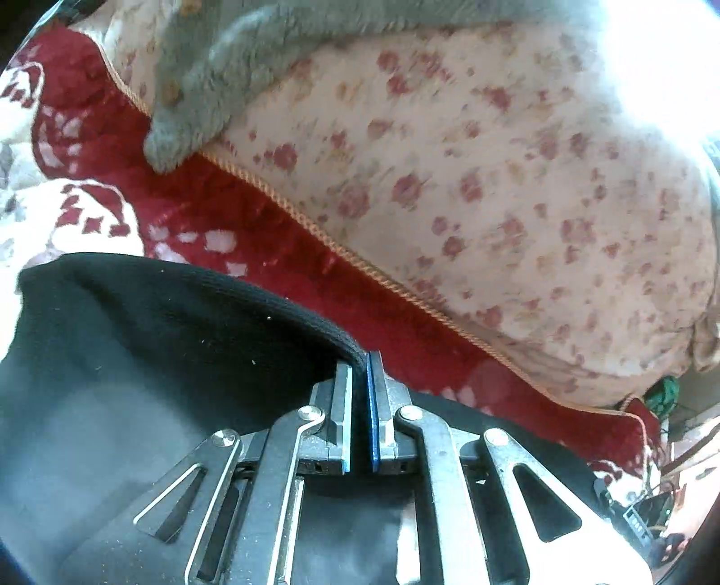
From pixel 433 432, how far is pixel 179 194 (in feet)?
0.830

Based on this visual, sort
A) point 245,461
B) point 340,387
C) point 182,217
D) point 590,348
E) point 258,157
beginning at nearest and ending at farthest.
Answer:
point 245,461 → point 340,387 → point 182,217 → point 258,157 → point 590,348

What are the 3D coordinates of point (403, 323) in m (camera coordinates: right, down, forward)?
(0.044, 0.027, 0.257)

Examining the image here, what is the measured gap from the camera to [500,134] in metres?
0.210

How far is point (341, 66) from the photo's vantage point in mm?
187

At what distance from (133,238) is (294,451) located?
20.2 centimetres

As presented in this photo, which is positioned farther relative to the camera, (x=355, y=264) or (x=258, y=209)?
(x=355, y=264)

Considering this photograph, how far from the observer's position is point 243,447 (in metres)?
0.064

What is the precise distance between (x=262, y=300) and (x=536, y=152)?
290 mm

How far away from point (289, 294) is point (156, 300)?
11.7cm

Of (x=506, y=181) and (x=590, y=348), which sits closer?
(x=506, y=181)

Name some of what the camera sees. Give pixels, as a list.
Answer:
- black pants (135, 360)

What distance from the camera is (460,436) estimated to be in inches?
2.79

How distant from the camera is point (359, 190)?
0.758ft

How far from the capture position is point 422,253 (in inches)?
9.93

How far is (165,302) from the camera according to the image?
0.103 metres

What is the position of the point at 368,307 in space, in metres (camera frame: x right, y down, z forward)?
(0.011, 0.011, 0.247)

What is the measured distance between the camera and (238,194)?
22.2 cm
